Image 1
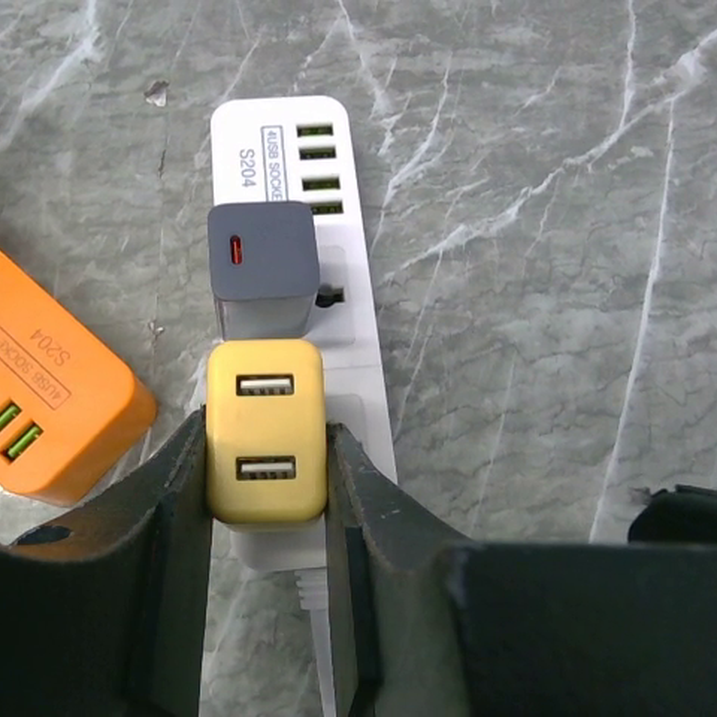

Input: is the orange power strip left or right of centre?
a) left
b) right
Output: a)
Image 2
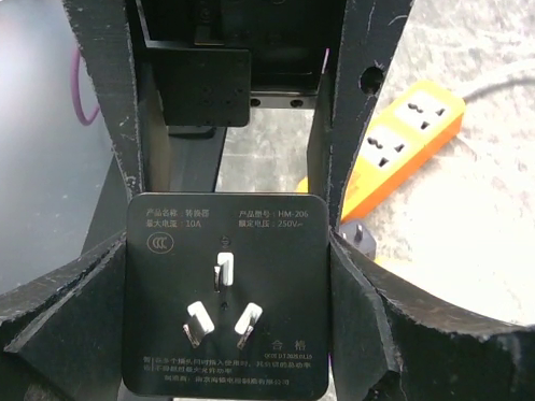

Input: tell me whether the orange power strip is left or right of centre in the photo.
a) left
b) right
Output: b)
